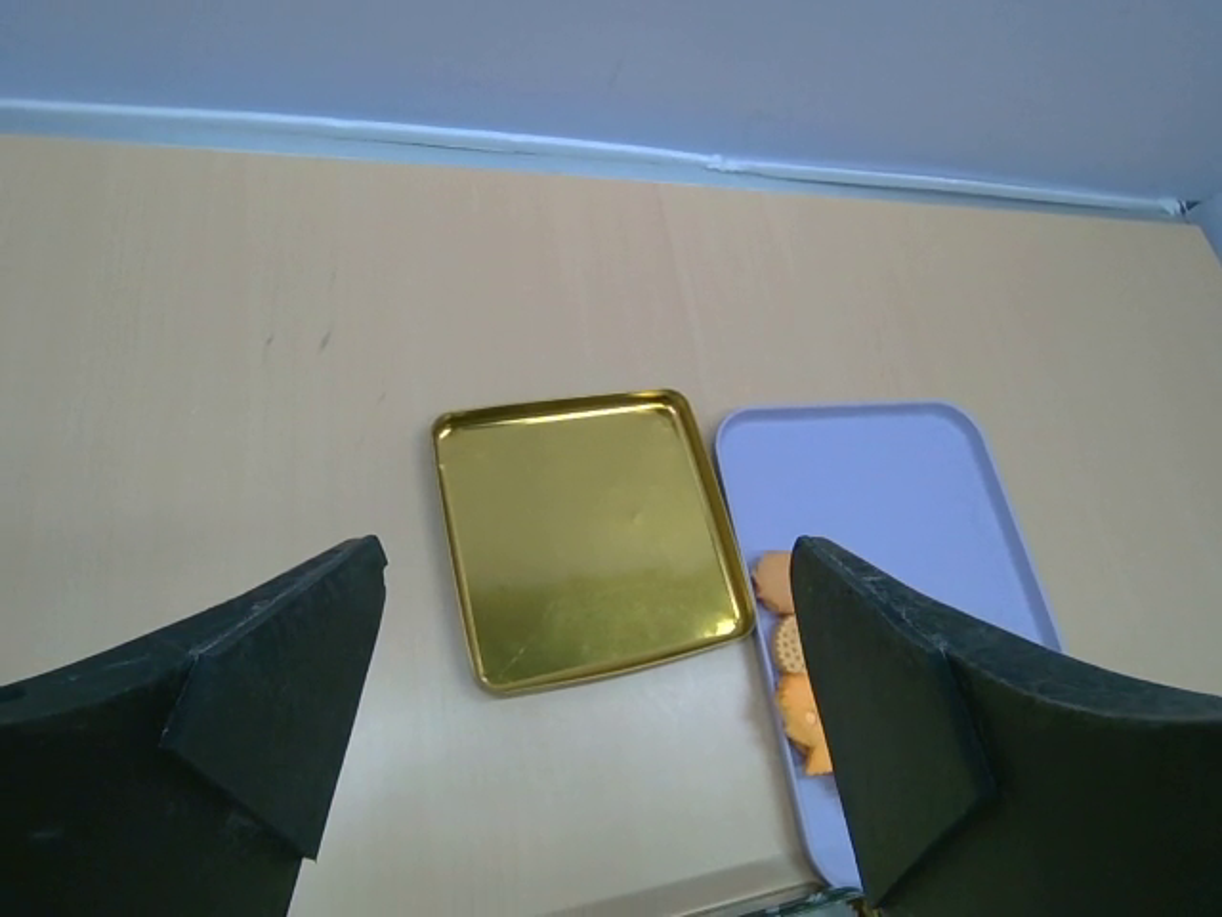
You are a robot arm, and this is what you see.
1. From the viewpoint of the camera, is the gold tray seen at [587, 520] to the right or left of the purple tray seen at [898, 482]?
left
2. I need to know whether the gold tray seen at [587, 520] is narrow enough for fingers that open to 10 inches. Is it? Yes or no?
yes
